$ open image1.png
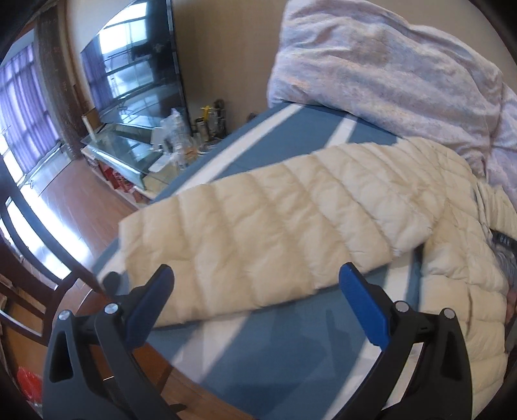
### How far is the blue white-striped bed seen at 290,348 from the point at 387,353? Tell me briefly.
The distance is about 110 mm.

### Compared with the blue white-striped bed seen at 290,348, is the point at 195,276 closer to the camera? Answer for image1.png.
Nope

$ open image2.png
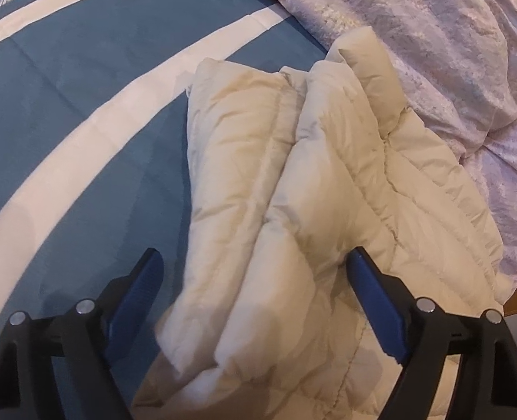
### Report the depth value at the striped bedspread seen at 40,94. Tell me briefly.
That's 102 mm.

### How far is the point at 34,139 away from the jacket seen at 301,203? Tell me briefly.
About 135 mm.

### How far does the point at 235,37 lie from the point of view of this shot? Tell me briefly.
It's about 210 mm away.

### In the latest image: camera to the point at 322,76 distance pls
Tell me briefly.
Depth: 140 mm.

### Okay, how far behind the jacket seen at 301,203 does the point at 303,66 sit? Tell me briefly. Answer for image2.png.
by 162 mm

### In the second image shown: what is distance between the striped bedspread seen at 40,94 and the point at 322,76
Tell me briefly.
About 167 mm, straight-line.

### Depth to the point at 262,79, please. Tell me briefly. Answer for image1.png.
I'd say 611 mm.

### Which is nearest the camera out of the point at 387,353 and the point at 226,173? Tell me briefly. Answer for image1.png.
Looks like the point at 387,353.

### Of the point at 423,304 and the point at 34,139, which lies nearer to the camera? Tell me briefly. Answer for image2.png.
Looks like the point at 423,304.

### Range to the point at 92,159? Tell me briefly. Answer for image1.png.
Roughly 1217 mm.

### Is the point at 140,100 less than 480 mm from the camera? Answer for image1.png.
Nope

